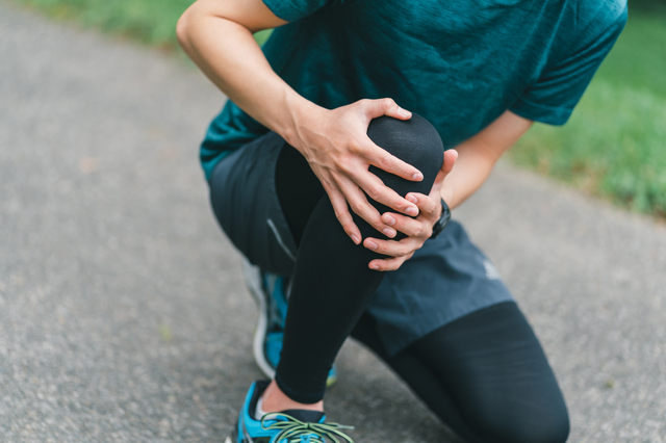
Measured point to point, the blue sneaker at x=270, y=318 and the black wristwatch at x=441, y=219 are 37 cm apart.
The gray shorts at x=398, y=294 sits 125 cm from the camera.
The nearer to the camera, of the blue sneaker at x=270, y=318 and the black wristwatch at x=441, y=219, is the black wristwatch.
